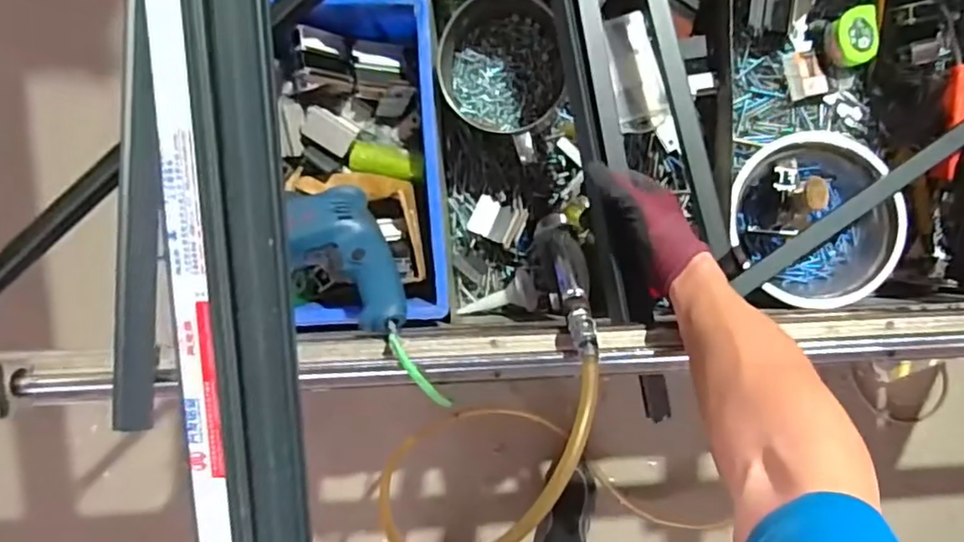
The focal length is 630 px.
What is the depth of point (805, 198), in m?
0.72
